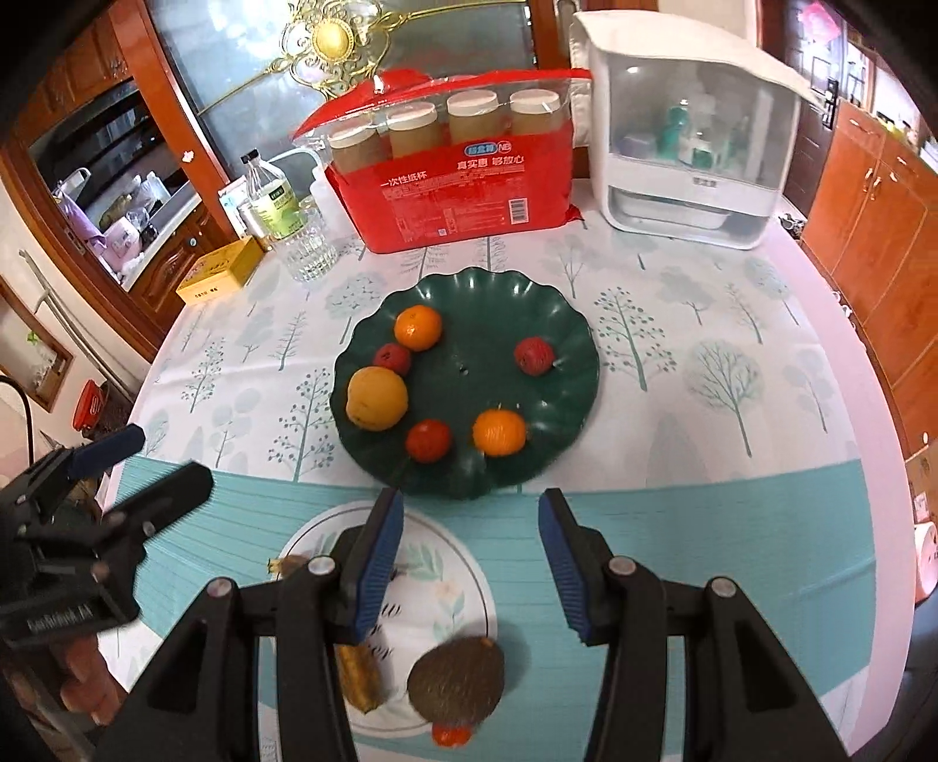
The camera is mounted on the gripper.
1. With axes x forward, y right, z up, give the vector in centimeters that goes from the camera to the brown kiwi.
16.4, -0.7, -16.0
